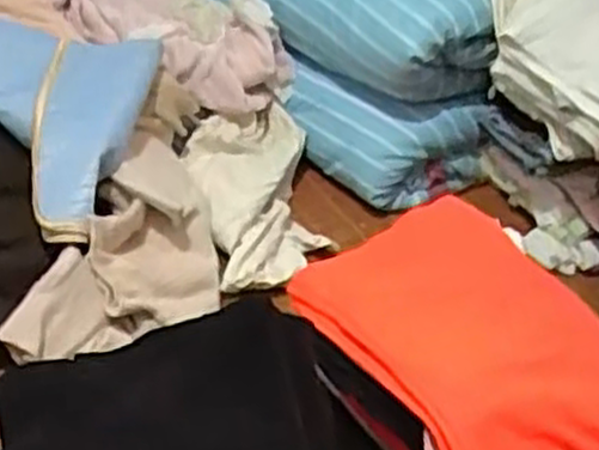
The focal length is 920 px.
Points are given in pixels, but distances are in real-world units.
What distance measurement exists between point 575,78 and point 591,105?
0.049m

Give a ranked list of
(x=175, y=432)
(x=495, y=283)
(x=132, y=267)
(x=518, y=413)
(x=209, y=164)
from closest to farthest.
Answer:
(x=175, y=432) → (x=518, y=413) → (x=495, y=283) → (x=132, y=267) → (x=209, y=164)

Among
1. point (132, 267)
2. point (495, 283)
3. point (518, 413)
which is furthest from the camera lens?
point (132, 267)

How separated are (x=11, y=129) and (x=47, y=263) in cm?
25.4

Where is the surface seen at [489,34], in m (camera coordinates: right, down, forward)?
(0.260, -0.265, 1.315)

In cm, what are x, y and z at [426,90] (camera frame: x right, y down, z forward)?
(18.0, -19.5, 135.9)

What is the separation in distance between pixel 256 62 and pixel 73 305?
52.7cm

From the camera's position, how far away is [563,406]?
2.752ft

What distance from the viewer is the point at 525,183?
52.14 inches

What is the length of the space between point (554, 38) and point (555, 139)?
130 millimetres

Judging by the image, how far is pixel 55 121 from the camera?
118.2cm

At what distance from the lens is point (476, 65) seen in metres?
1.350

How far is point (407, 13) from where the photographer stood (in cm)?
130.7

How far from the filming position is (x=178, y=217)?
121.2 centimetres

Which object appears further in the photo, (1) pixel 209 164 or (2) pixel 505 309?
(1) pixel 209 164

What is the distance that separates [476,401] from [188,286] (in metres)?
0.489

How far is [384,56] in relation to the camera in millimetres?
1327

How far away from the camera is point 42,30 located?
141.7 centimetres

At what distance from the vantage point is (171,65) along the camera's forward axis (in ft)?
4.587

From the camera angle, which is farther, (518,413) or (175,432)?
(518,413)

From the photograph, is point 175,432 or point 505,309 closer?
point 175,432

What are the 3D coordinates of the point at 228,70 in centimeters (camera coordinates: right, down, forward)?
(-11.2, -24.4, 144.4)

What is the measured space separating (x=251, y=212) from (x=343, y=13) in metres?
0.329
